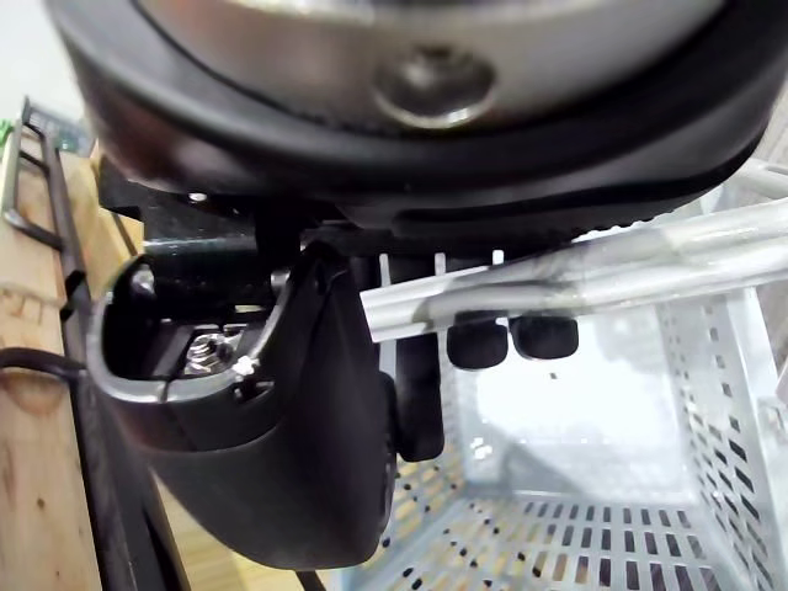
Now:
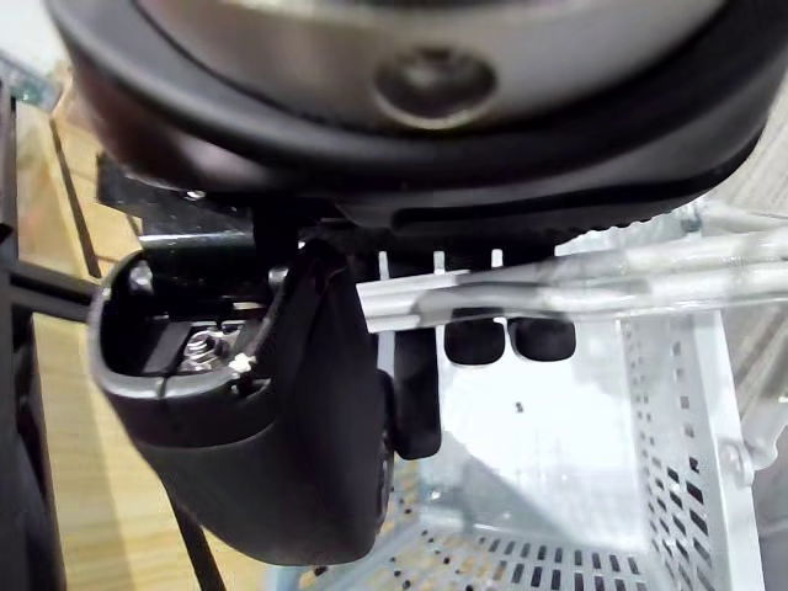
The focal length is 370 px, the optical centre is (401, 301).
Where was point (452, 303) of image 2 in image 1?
moved
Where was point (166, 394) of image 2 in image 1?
on the gripper
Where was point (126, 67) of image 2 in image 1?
on the gripper
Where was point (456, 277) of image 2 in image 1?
moved
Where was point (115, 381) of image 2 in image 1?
on the gripper
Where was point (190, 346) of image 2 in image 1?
on the gripper
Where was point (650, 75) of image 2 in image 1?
on the gripper
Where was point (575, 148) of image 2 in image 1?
on the gripper
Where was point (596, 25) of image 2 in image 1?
on the gripper
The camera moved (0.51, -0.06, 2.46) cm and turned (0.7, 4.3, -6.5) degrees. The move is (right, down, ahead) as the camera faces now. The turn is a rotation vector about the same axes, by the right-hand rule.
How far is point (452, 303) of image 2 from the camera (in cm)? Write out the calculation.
Same point in image 1: it moved, so can't triangulate
Depth ≈ 10.0 cm
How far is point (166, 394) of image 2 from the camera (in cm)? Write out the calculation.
Same point in image 1: it moves with the camera, so can't triangulate
Depth ≈ 5.0 cm
